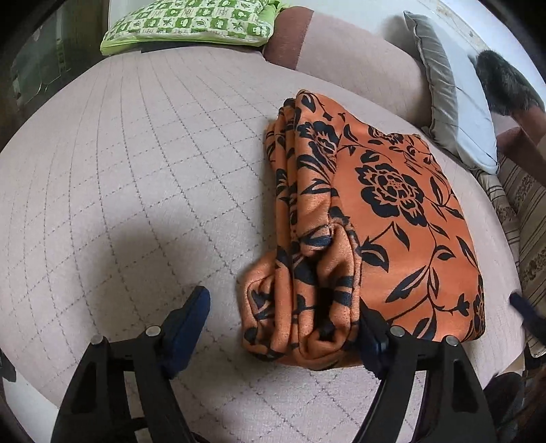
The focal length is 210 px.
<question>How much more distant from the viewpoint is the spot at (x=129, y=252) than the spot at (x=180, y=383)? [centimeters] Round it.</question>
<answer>3 centimeters behind.</answer>
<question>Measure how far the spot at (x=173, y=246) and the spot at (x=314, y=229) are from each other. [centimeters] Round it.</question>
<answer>Estimated: 9 centimeters.</answer>
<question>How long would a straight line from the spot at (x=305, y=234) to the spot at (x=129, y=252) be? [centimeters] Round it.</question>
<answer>That's roughly 12 centimeters.</answer>
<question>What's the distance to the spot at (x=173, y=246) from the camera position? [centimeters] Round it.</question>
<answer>The spot at (x=173, y=246) sits about 13 centimeters away.</answer>
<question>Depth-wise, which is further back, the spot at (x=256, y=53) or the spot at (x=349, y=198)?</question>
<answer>The spot at (x=256, y=53) sits farther back.</answer>
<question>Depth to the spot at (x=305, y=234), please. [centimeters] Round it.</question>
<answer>I'd say 11 centimeters.</answer>
